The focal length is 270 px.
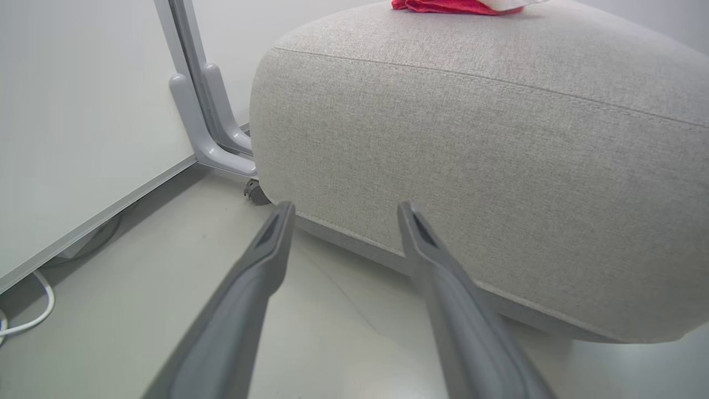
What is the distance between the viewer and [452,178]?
251 mm

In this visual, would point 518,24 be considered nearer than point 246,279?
No

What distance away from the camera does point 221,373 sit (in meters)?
0.05

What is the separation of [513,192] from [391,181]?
0.365 ft

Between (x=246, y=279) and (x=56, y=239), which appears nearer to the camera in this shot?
(x=246, y=279)

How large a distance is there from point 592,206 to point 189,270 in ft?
1.77

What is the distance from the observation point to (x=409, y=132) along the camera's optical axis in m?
0.25

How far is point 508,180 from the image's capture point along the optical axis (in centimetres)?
23.0

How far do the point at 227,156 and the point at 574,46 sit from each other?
0.59 meters

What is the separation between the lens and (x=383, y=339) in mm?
378

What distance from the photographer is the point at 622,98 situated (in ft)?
0.64

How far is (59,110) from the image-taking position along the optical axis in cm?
34.8

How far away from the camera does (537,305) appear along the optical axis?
0.29 meters

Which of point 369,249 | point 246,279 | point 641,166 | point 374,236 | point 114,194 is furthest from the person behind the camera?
point 114,194

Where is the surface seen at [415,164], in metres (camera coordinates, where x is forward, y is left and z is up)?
(0.261, -0.058, 0.026)

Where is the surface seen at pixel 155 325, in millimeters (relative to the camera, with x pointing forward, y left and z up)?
(379, 290, -195)

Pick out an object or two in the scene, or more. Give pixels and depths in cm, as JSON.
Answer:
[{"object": "seat", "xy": [471, 139], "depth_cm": 23.0}]

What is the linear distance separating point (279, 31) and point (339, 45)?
1.702 feet
